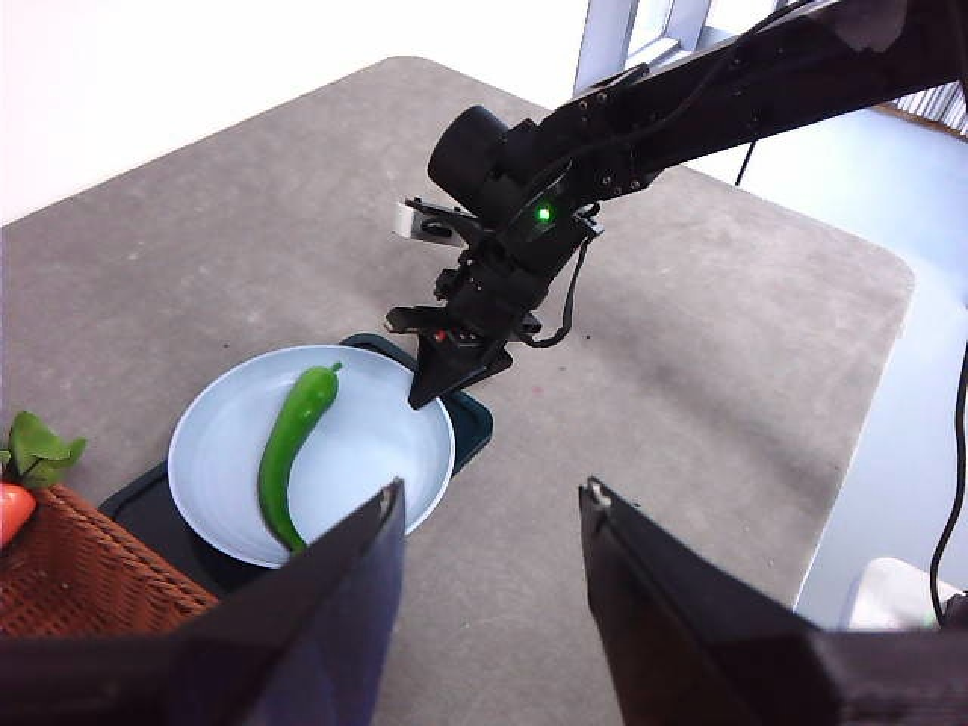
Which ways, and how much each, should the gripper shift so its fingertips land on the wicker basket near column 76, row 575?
Left: 0.258 m, down: 0.199 m and forward: 0.237 m
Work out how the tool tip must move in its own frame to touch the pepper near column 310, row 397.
Left: 0.149 m, down: 0.147 m and forward: 0.395 m
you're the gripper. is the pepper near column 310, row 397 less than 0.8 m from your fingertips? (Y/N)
Y
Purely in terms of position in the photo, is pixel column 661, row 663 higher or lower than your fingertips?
Lower
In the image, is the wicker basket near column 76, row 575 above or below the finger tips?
Below
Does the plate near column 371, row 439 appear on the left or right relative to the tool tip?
Left
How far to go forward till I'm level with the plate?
0.379 m
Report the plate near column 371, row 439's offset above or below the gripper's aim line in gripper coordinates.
Down: 0.177 m
